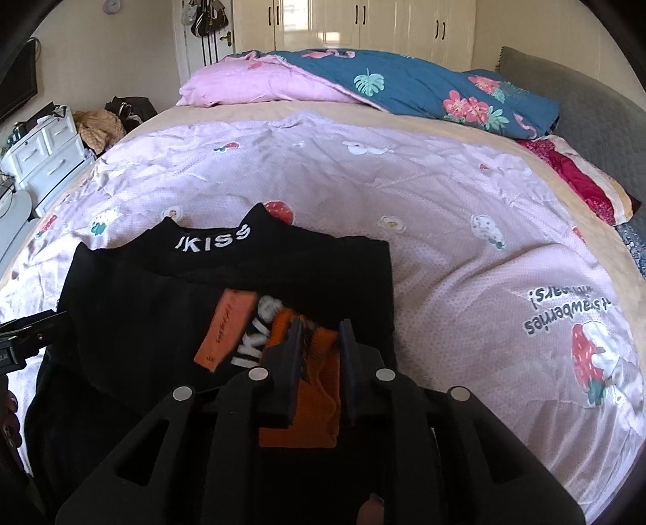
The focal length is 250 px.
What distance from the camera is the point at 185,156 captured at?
0.431m

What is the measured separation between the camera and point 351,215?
0.310 meters

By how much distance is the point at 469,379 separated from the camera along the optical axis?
167 mm

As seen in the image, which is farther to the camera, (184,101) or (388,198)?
(184,101)

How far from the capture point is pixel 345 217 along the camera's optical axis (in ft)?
1.003

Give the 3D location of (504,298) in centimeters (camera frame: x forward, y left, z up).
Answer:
(22.0, -20.5, -3.7)

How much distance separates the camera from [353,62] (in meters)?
0.716

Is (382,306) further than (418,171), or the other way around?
(418,171)

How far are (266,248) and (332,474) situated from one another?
212mm

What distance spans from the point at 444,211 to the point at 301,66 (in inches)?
36.33

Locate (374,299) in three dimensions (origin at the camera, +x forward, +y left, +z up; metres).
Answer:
(0.205, -0.045, -0.028)

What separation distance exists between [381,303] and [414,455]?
0.530 feet

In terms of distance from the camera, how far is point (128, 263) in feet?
0.780

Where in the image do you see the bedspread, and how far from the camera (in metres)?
(404, 182), 0.360 metres

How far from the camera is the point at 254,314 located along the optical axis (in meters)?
0.196

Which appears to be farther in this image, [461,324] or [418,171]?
[418,171]

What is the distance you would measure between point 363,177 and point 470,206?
177mm

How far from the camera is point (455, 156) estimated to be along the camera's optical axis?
43.9cm
